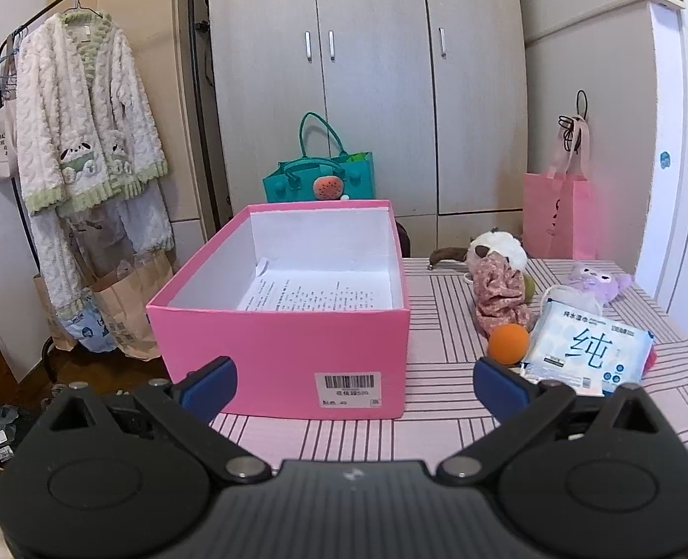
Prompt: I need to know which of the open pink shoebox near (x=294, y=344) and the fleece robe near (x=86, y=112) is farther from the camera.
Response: The farther one is the fleece robe.

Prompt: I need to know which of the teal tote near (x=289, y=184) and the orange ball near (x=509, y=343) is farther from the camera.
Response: The farther one is the teal tote.

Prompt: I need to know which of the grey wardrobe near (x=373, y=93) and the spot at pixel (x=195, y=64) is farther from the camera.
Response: The farther one is the grey wardrobe near (x=373, y=93).

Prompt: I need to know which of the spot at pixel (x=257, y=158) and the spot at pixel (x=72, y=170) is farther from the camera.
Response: The farther one is the spot at pixel (x=257, y=158).

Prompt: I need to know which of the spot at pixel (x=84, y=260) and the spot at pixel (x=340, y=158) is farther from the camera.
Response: The farther one is the spot at pixel (x=84, y=260).

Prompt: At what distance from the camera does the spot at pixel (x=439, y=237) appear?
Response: 129.0 cm, roughly.

